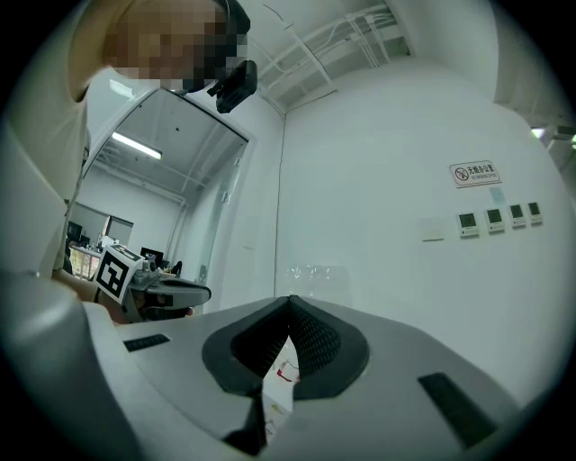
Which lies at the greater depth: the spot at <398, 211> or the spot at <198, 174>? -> The spot at <198, 174>.
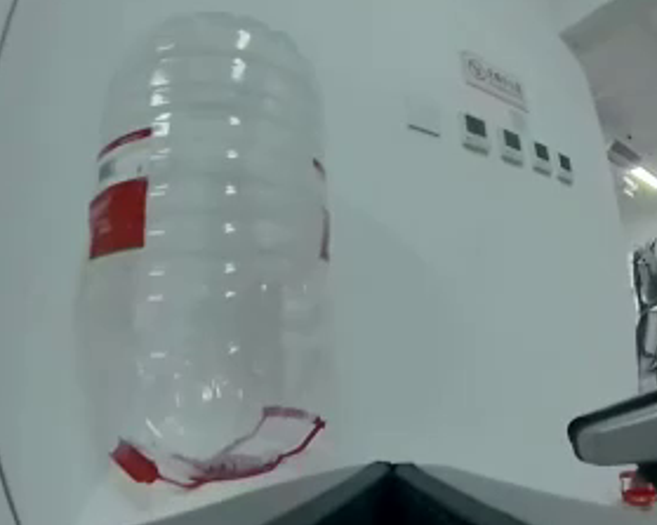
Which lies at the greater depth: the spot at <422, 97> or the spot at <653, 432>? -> The spot at <422, 97>.
